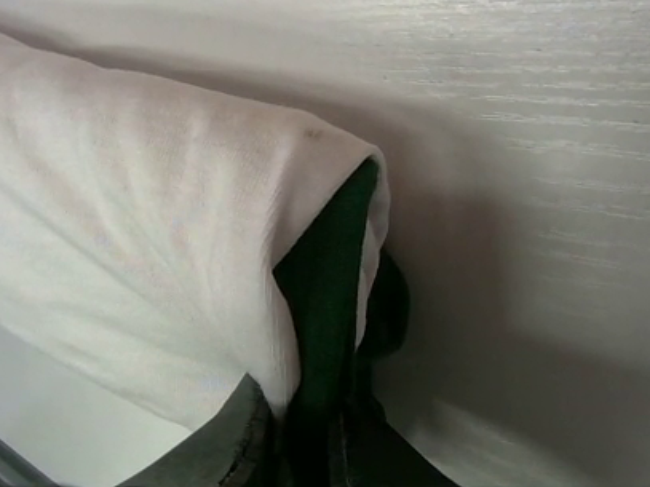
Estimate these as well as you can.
How long would a straight line from the surface at (315, 189) to the surface at (301, 147) be (centimetres)?
Answer:
0.8 centimetres or so.
How far off is the surface at (562, 398) from whoever took this picture (centimetres)?
Answer:
12.4 centimetres or so.
How far would I have to move to get from the surface at (348, 364) to the surface at (200, 372) in a straight line (centimetres)?
Answer:
Best guess: 5.9 centimetres.
Which of the two, the surface at (200, 372) or the surface at (301, 147), is further from the camera?
Answer:
That's the surface at (200, 372).
How far off is the surface at (348, 364) from whoever took this picture (centimetres)?
Answer:
Approximately 10.5 centimetres.
Is it the surface at (315, 189) or the surface at (471, 476) that's farther from the camera?
Answer:
The surface at (471, 476) is deeper.
Would the surface at (451, 286) be more than 5.5 centimetres from the camera in this shot?
Answer:
Yep
Kindly provide the distance between the surface at (451, 286) and the surface at (562, 398). I need it in centimetres.
Answer:
3.2 centimetres or so.
